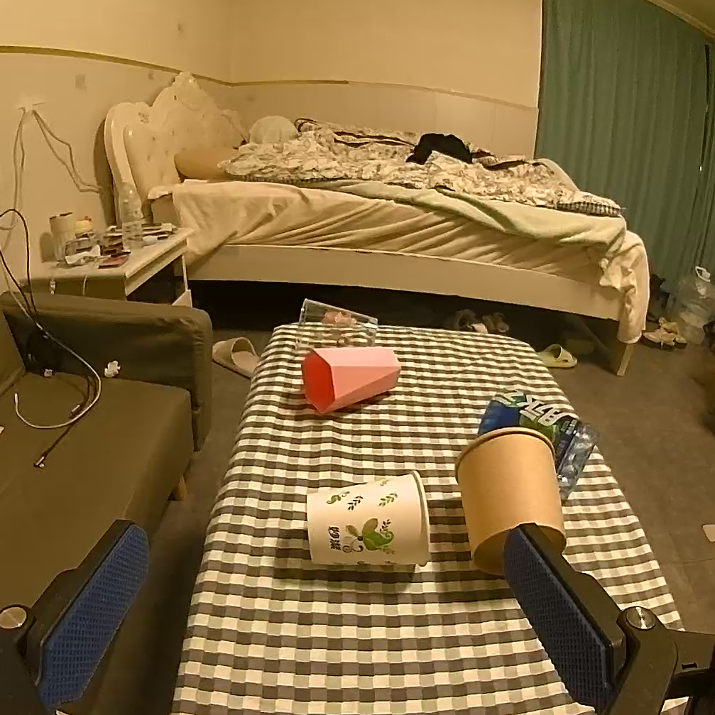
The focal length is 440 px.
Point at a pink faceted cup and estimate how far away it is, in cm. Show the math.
Position in the image: (352, 379)
Endpoints: (302, 380), (397, 380)
Apparent size = 397 - 302 = 95 px
Real size ≈ 10.4 cm
Depth = focal length × real size / apparent size = 440 × 10.4 / 95 = 48.2 cm
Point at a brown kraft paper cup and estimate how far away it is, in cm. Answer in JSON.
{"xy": [512, 495], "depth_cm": 28.2}
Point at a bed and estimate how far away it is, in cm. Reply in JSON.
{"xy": [398, 214], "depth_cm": 138.0}
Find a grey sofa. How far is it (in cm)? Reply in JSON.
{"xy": [39, 508], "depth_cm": 56.9}
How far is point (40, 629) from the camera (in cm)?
6.2
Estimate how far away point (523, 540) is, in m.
0.10
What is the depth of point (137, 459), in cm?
69.1
